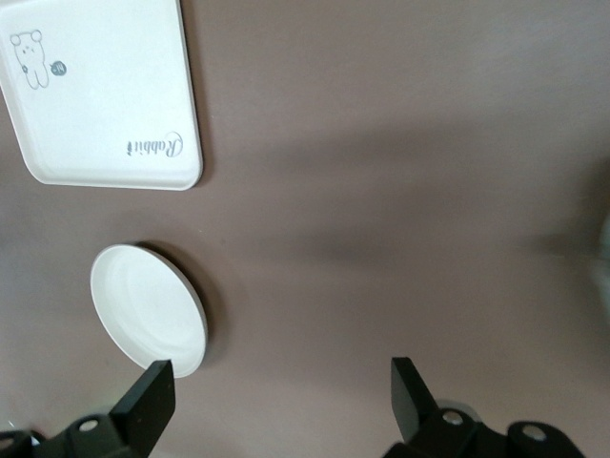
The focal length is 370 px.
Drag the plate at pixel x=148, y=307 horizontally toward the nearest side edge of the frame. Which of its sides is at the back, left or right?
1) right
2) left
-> 1
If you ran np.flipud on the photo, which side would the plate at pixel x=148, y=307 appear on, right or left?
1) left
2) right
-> 1
